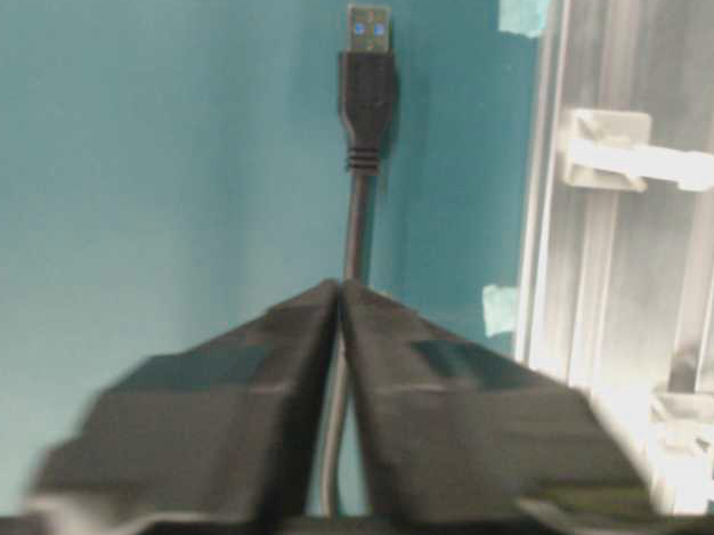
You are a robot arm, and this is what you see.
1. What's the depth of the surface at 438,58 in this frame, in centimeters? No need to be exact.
22 centimeters
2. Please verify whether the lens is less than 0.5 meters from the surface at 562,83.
yes
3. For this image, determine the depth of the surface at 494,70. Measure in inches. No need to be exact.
9 inches
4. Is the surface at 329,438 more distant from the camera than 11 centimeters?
yes
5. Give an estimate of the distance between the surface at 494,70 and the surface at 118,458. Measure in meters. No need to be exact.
0.18 meters
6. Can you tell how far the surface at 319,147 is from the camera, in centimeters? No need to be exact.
23 centimeters
